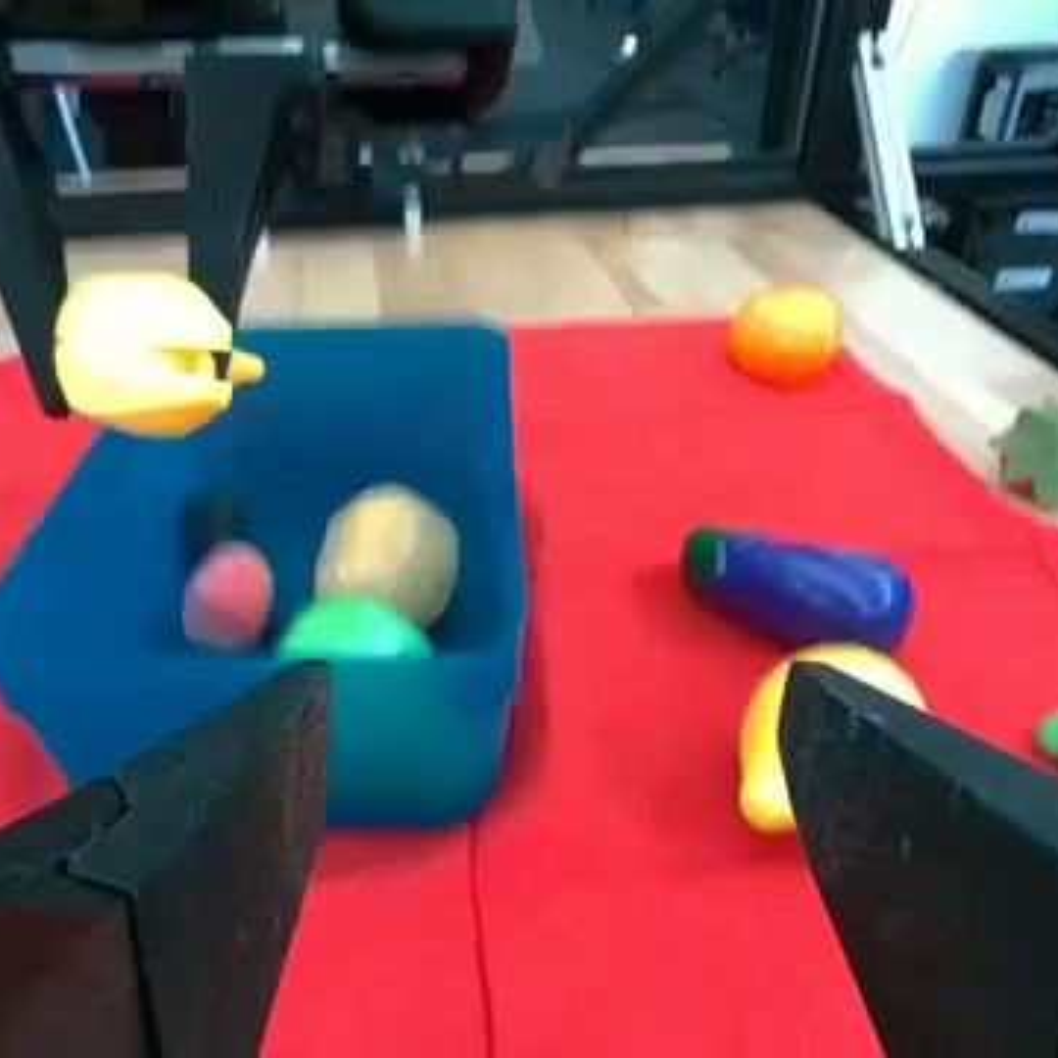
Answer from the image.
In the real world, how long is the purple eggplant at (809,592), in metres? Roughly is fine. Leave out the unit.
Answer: 0.07
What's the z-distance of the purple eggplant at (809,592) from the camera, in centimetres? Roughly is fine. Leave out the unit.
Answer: 28
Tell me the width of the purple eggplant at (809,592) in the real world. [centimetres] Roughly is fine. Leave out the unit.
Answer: 3
